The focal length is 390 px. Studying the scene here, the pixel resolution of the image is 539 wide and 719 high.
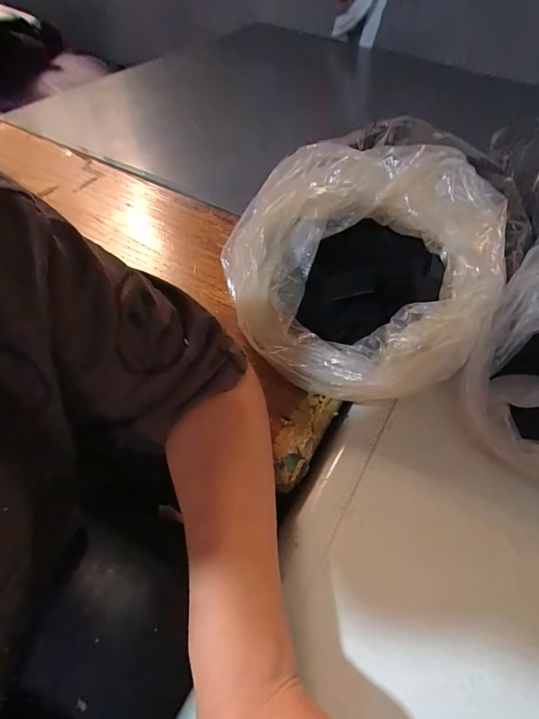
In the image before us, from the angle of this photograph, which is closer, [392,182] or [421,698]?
[421,698]

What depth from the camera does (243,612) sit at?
245 millimetres

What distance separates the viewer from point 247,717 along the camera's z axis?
0.215m

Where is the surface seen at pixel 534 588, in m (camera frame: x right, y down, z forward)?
(0.213, 0.184, 0.317)

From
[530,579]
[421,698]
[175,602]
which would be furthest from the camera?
[175,602]

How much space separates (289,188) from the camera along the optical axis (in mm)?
421

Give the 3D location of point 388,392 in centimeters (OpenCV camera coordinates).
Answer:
(11.4, 3.1, 37.8)

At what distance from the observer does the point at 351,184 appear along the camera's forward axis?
407 millimetres

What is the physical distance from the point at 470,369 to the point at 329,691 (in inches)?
11.64

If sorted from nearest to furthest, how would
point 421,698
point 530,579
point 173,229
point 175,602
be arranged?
1. point 421,698
2. point 530,579
3. point 175,602
4. point 173,229

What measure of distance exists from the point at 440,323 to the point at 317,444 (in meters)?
0.160

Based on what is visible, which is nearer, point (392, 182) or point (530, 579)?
point (530, 579)

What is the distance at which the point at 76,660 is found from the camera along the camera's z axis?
345 mm

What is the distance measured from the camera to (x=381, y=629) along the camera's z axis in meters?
0.291

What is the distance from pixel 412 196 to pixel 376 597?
37.8 centimetres

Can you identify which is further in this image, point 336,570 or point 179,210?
point 179,210

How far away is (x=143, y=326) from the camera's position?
264 millimetres

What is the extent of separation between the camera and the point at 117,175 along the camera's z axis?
62.6 cm

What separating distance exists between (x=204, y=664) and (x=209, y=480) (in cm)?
10.7

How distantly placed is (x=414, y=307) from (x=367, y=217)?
5.00 inches

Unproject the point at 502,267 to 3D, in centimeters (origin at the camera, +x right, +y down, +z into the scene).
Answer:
(21.6, -8.5, 36.5)

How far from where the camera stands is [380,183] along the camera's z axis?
404 mm

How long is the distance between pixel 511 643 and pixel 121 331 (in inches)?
14.12
